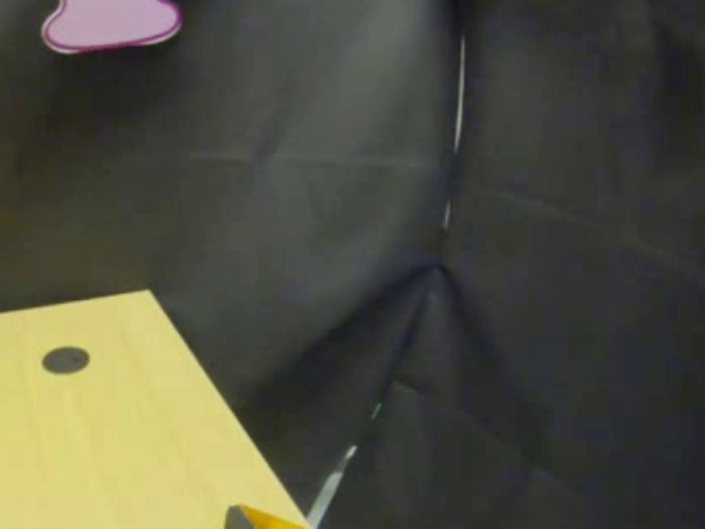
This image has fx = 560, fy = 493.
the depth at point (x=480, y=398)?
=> 79 centimetres
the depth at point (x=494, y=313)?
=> 76 centimetres
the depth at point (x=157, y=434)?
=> 45 centimetres
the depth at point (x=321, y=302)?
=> 79 centimetres
